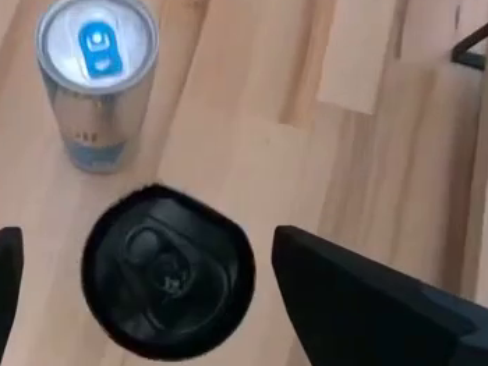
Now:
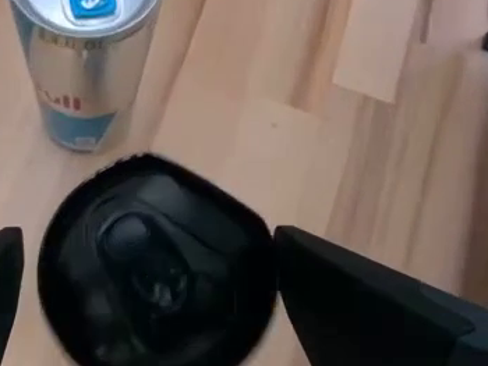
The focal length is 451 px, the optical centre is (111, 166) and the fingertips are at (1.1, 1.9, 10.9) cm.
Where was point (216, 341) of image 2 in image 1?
[213, 317]
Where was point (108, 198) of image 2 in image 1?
[127, 217]
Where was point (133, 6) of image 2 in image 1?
[135, 65]
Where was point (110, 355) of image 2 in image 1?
[134, 330]
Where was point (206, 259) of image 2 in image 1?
[203, 260]
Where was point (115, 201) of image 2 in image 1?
[133, 219]
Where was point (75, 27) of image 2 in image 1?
[91, 85]
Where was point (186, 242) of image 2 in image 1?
[188, 248]
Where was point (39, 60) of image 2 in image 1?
[63, 108]
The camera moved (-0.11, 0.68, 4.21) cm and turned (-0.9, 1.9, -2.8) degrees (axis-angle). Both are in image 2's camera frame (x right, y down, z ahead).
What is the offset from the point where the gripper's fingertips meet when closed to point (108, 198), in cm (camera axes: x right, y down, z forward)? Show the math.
Same point in image 1: (127, 217)
Lens distortion: small
Corrected for the turn = (127, 217) rotated by (0.9, -1.9, 2.8) degrees = (110, 210)
Parallax in y = 210 − 198 = 12 px
Pixels from centre = 210 − 166 = 44 px
Depth = (focal length × move down − pixels from centre × move ahead) ÷ parallax = (451 × 0.68 − 44 × 4.21) ÷ 12 = (306.68 − 185.24) ÷ 12 = 121.44 ÷ 12 = 10.1 cm
Right of the camera = (x − centre x) × depth ÷ focal length = (108 − 111) × 10.1 ÷ 451 = -0.1 cm
Down from the camera = (y − centre y) × depth ÷ focal length = (198 − 166) × 10.1 ÷ 451 = 0.7 cm
From the fingertips = (right, down, depth) − fingertips = (-0.1, 0.7, 10.1) − (1.1, 1.9, 10.9) = (-1.2, -1.2, -0.8) cm
Would the fingertips close on that exact spot? maybe
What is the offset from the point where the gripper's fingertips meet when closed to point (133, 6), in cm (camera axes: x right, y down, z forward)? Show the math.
Same point in image 1: (135, 65)
Lens distortion: small
Corrected for the turn = (135, 65) rotated by (0.9, -1.9, 2.8) degrees = (125, 59)
Parallax in y = 59 − 6 = 53 px
Pixels from centre = 59 − 166 = -107 px
Depth = (focal length × move down − pixels from centre × move ahead) ÷ parallax = (451 × 0.68 − (-107) × 4.21) ÷ 53 = (306.68 − (-450.47)) ÷ 53 = 757.15 ÷ 53 = 14.3 cm
Right of the camera = (x − centre x) × depth ÷ focal length = (133 − 111) × 14.3 ÷ 451 = 0.7 cm
Down from the camera = (y − centre y) × depth ÷ focal length = (6 − 166) × 14.3 ÷ 451 = -5.1 cm
From the fingertips = (right, down, depth) − fingertips = (0.7, -5.1, 14.3) − (1.1, 1.9, 10.9) = (-0.4, -7.0, 3.4) cm
Would the fingertips close on that exact spot? no
